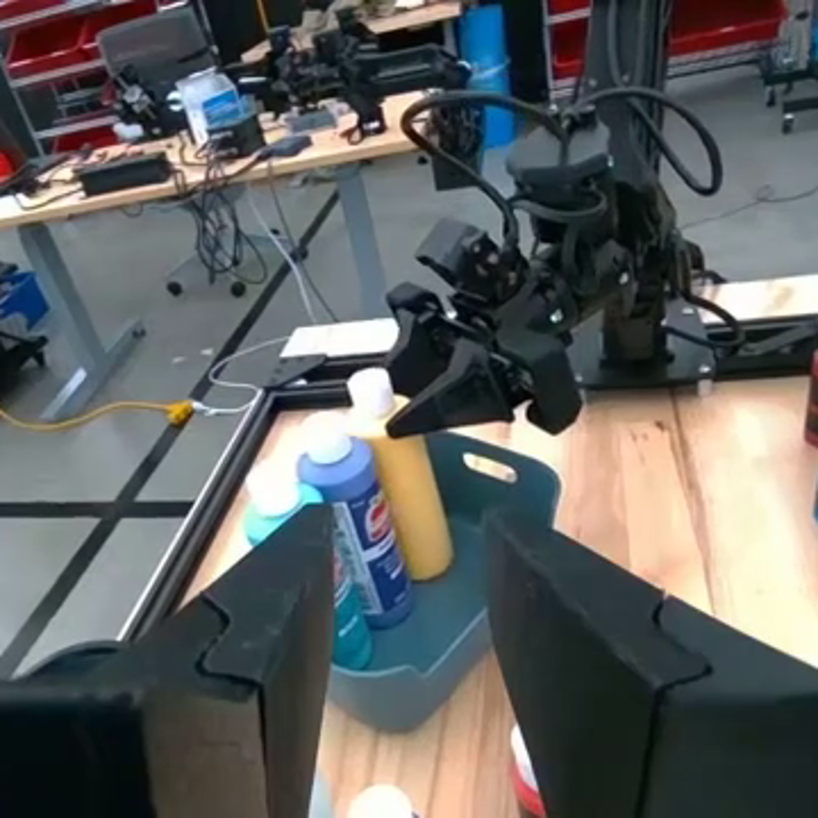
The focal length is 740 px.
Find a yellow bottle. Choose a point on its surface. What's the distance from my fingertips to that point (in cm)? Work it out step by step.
Where the fingertips would meet: pixel (412, 544), depth: about 11.0 cm
Yellow bottle: pixel (401, 455), depth: about 48.0 cm
Ahead = object depth - fingertip depth = 48.0 - 11.0 = 37.0 cm
Right of the fingertips: about 2.7 cm
Down from the fingertips: about 0.7 cm
Total distance = sqrt(ahead^2 + right^2 + down^2) = sqrt(37.0^2 + 2.7^2 + 0.7^2) = 37.1 cm
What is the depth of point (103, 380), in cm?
296.3
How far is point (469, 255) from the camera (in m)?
0.457
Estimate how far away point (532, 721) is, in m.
0.086
